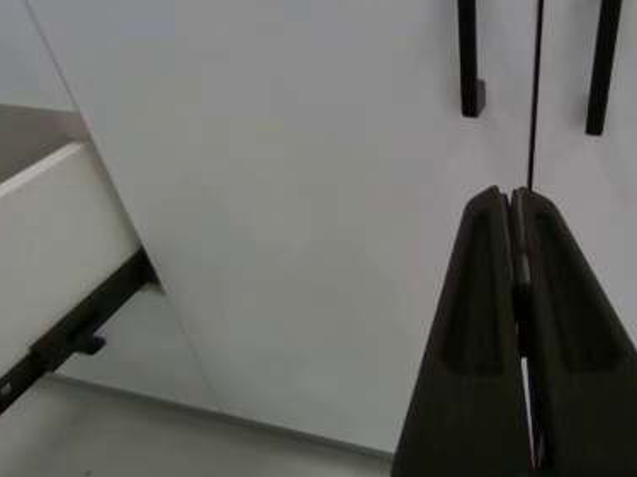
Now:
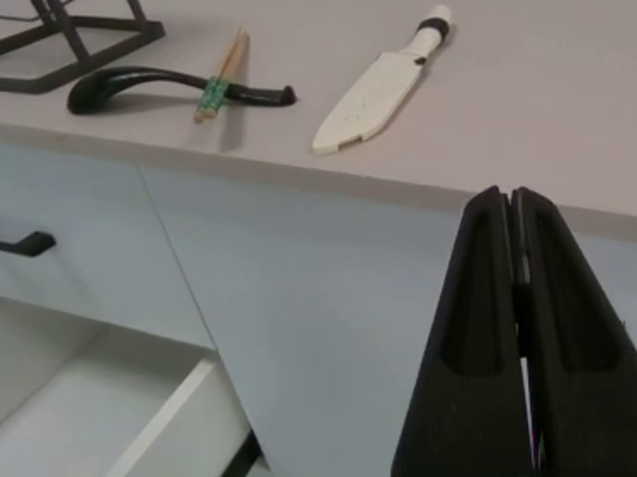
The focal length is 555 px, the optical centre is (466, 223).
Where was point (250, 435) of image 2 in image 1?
[139, 251]
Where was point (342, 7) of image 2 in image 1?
out of view
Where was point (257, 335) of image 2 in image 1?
[112, 75]
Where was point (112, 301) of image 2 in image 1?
out of view
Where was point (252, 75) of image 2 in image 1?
out of view
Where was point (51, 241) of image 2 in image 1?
out of view
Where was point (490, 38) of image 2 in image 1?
out of view
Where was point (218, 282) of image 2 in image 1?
out of view
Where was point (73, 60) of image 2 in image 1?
out of view
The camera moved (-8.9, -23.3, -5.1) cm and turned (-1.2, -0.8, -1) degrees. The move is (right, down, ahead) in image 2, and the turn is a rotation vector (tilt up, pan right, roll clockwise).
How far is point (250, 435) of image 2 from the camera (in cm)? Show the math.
Same point in image 1: (139, 251)
Lens distortion: small
Corrected for the turn = (139, 251) rotated by (1.2, 0.8, 1) degrees = (149, 234)
Parallax in y = 234 - 435 = -201 px
Pixels from centre = 234 - 223 = 11 px
Depth = (focal length * move down - pixels from centre * move ahead) / parallax = (555 * (-23.3) - 11 * (-5.1)) / (-201) = (-12931.5 - (-56.1)) / (-201) = -12875.4 / (-201) = 64.1 cm
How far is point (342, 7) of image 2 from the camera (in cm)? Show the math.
Same point in image 1: out of view, so can't triangulate
Depth by eye: about 59.7 cm
